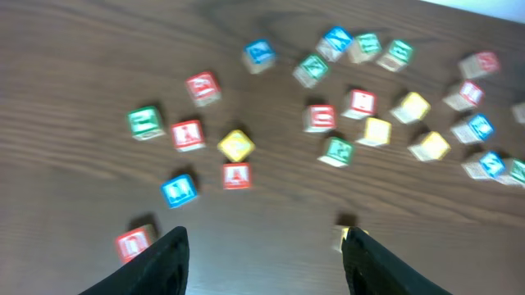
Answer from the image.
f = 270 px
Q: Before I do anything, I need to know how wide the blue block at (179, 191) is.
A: 35mm.
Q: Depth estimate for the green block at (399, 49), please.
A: 381mm.
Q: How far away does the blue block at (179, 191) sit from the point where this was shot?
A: 308mm.
